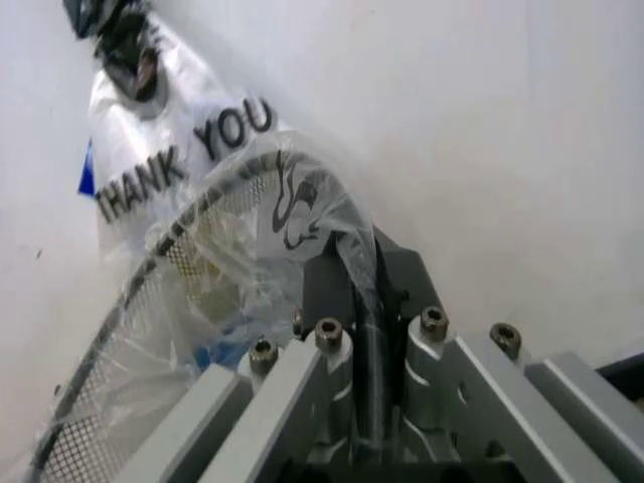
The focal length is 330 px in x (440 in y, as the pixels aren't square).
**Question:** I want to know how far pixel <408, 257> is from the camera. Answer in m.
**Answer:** Roughly 0.115 meters

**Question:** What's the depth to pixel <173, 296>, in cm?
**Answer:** Roughly 19.7 centimeters

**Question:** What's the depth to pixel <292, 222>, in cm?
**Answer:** Roughly 14.4 centimeters

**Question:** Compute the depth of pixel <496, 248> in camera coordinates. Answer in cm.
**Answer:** Roughly 40.6 centimeters

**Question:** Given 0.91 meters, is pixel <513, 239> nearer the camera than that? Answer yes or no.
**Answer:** Yes

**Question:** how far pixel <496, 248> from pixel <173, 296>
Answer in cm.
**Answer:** Roughly 37.4 centimeters

